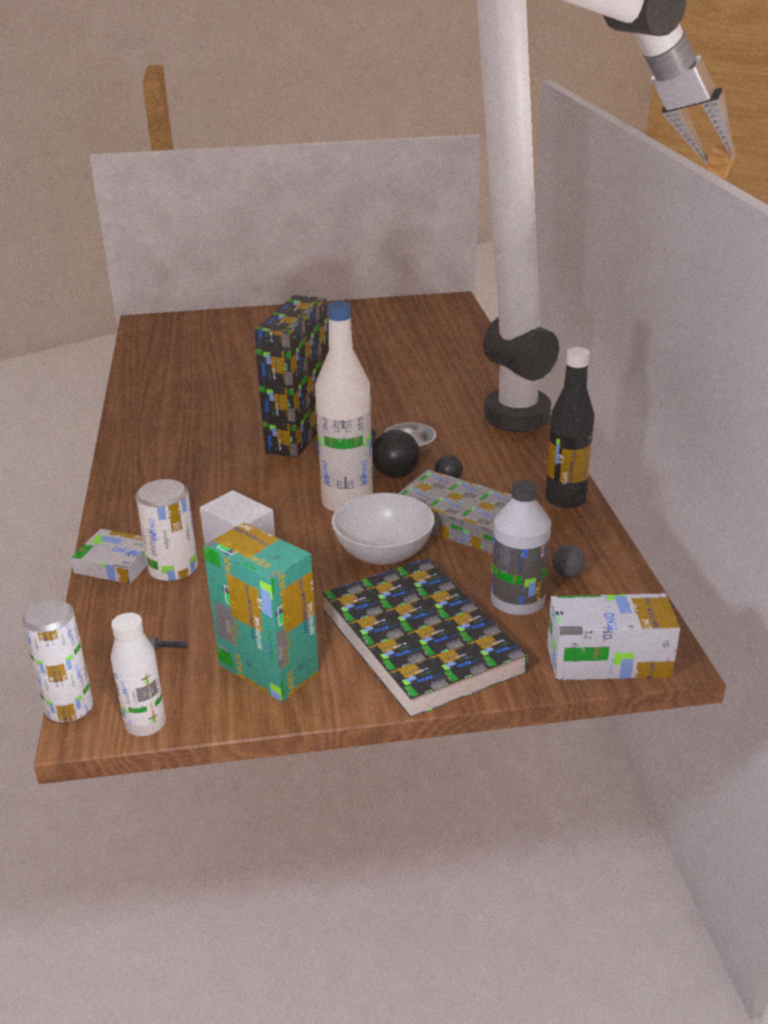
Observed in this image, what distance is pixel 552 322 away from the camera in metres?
2.179

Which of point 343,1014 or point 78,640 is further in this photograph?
point 343,1014

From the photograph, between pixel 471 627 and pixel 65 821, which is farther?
pixel 65 821

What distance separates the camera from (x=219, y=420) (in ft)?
5.783

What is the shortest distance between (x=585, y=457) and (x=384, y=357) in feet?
2.068

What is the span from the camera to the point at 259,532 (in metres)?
1.145

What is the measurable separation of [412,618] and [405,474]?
370 millimetres

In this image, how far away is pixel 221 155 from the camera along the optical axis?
6.764 ft

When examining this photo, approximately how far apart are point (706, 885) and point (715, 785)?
0.626 ft

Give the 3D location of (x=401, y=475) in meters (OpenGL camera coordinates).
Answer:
(0.026, 0.055, -1.558)

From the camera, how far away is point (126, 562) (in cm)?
135.3

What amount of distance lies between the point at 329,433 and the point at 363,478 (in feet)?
0.289

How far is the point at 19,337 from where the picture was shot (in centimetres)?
368.1

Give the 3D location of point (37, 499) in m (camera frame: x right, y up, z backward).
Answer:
(-0.954, 0.034, -2.846)

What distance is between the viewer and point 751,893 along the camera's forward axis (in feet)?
4.848

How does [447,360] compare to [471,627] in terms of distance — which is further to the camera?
[447,360]

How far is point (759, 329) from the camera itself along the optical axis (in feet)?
4.273
